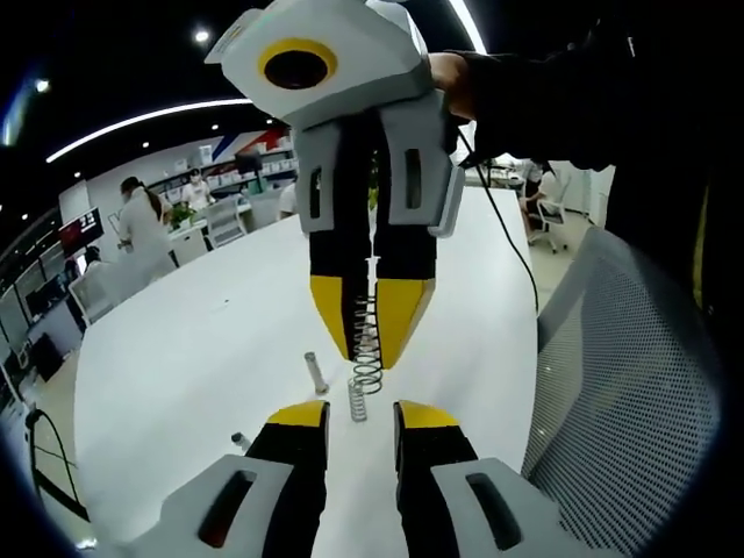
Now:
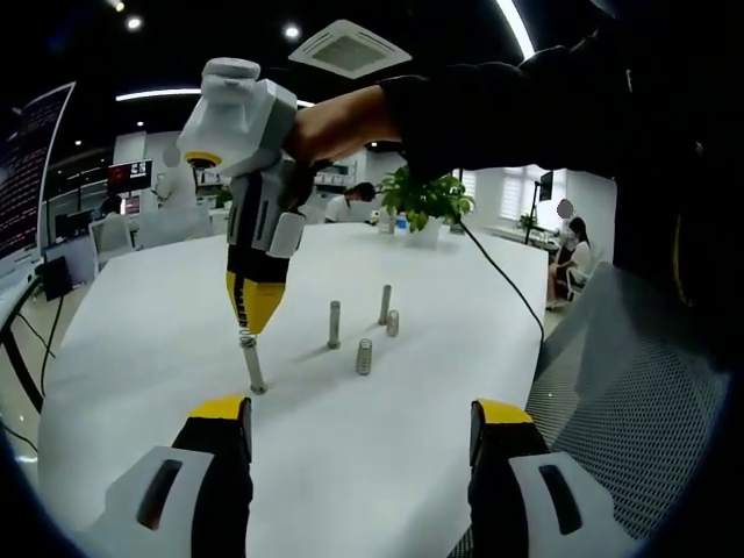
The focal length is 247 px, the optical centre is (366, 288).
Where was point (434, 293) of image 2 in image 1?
hidden
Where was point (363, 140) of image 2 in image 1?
moved
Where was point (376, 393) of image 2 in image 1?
[379, 440]
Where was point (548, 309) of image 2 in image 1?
[529, 247]
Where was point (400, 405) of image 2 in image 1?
hidden
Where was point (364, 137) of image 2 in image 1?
moved
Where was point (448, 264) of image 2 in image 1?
hidden
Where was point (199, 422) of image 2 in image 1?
on the gripper
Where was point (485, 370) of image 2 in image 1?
[486, 375]
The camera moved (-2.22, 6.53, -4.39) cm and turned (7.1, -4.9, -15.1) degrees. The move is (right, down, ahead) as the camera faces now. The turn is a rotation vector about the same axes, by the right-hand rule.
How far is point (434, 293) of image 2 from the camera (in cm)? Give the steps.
Match in image 1: hidden, so can't triangulate
Depth by eye ~ 49.5 cm
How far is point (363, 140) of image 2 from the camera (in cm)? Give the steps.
Match in image 1: it moved, so can't triangulate
Depth by eye ~ 18.2 cm
